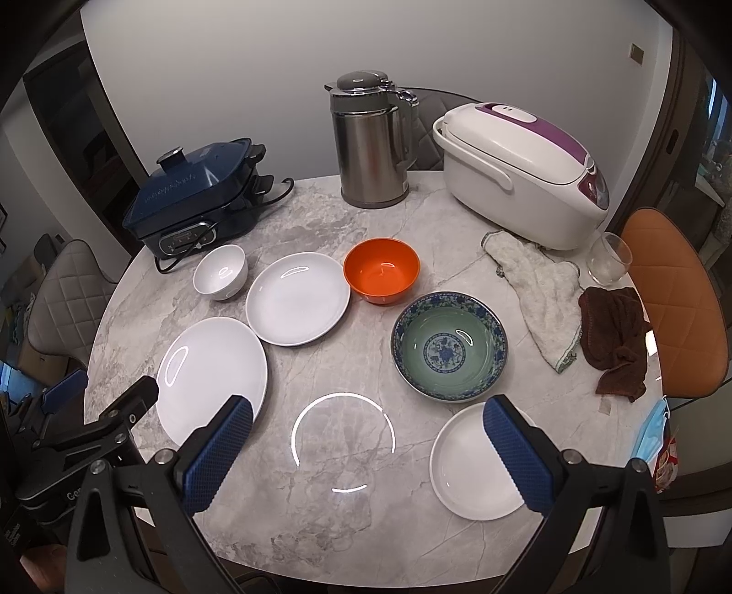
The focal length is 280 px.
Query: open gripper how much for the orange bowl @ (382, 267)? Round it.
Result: about 11 cm
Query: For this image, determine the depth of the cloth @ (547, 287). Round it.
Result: about 39 cm
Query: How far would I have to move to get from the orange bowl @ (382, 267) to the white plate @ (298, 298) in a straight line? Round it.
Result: about 15 cm
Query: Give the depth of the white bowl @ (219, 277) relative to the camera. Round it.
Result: about 51 cm
